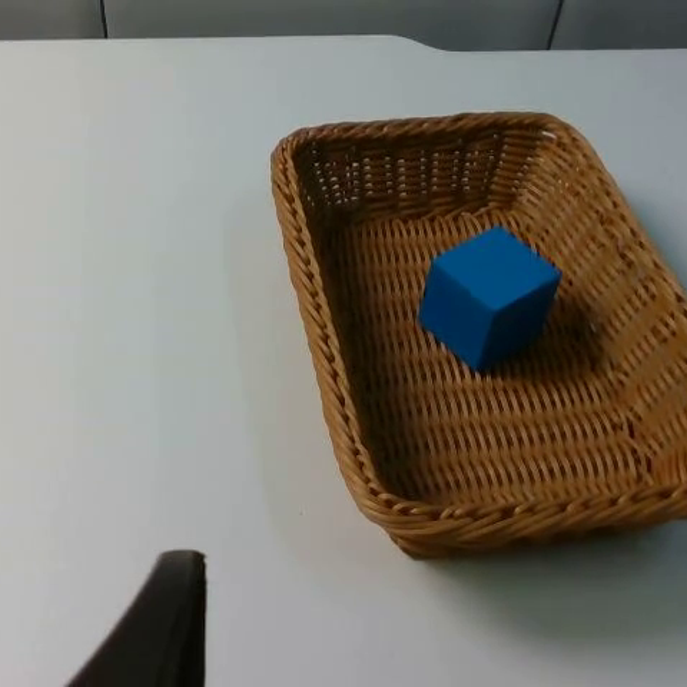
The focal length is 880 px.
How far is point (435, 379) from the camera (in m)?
0.500
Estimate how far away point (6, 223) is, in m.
0.607
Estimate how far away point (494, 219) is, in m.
0.597
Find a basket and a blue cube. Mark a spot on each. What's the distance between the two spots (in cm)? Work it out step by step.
Basket: pixel (567, 442), depth: about 47.2 cm
Blue cube: pixel (491, 286), depth: about 47.2 cm
Offset across the image: about 9.3 cm
Depth offset = 47.2 - 47.2 = 0.0 cm
Total distance = sqrt(offset across the image^2 + depth offset^2) = sqrt(9.3^2 + 0.0^2) = 9.3 cm
